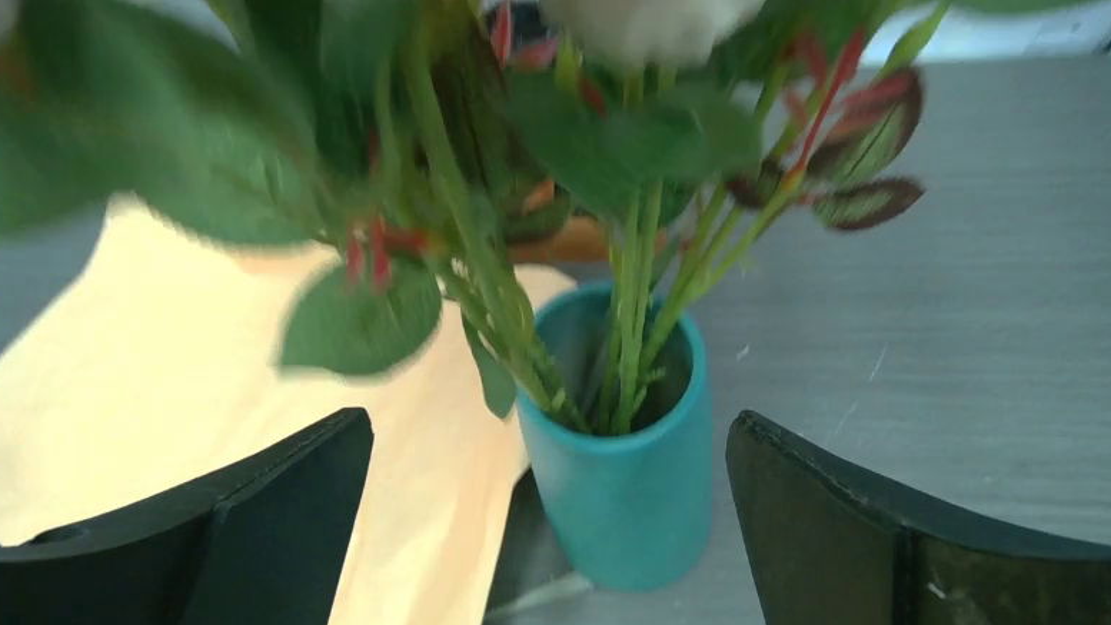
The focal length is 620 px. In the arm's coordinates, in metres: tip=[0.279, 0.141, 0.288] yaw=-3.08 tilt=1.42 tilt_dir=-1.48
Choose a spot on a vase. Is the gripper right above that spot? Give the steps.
Vase: at (624, 485)
Going straight down, the gripper lands at: (622, 605)
Offset right in the image ≈ 0.014 m
Offset up in the image ≈ 0.015 m
Image right, in the arm's axes = (cos(yaw), sin(yaw)) = (cos(-3.08), sin(-3.08)) = (-0.998, -0.062)
Image up, in the arm's axes = (-sin(yaw), cos(yaw)) = (0.062, -0.998)
Move = offset right × image right + offset up × image up = 0.014 × (-0.998, -0.062) + 0.015 × (0.062, -0.998) = (-0.013, -0.016) m
New position = tip + move = (0.279, 0.141) + (-0.013, -0.016) = (0.266, 0.125) m
Length of the move = √((-0.013)² + (-0.016)²) = 0.021 m
Lined up (within 0.02 m)? 0.021 ≥ 0.02, so no
